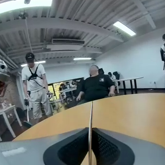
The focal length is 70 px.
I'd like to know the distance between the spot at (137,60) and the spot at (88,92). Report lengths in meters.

3.447

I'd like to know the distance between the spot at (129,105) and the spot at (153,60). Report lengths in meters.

3.832

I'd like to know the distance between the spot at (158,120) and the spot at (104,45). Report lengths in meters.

5.173

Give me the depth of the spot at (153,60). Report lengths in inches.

97.9

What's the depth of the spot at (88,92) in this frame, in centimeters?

144.5

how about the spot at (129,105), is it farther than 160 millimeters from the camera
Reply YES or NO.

YES

